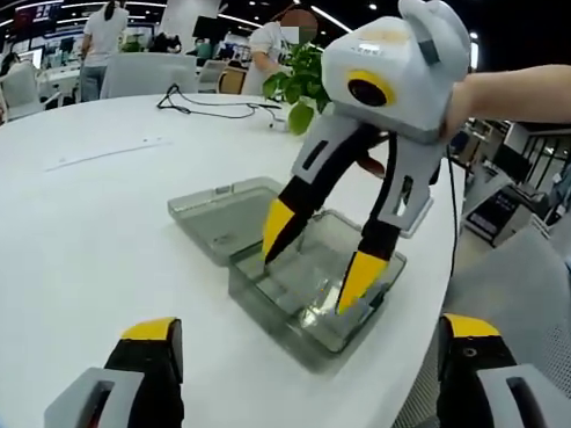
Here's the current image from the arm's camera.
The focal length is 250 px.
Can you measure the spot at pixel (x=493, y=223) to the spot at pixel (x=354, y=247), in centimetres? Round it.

Around 305 centimetres, point to point.

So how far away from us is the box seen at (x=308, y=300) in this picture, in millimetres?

The depth is 232 millimetres.

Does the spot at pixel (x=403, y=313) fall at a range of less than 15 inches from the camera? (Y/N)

Y.

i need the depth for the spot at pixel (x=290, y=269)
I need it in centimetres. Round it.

26 centimetres.

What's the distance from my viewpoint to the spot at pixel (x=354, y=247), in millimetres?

Around 287 millimetres.

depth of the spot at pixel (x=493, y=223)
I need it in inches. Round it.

85 inches from the camera.

